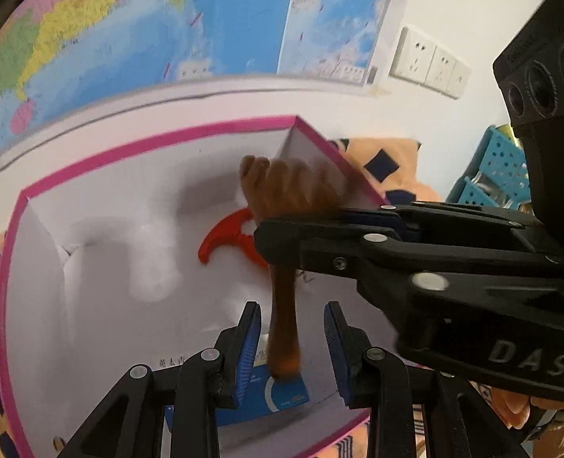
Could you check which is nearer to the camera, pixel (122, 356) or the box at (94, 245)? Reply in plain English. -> Of pixel (122, 356) and the box at (94, 245), nearest the camera position is pixel (122, 356).
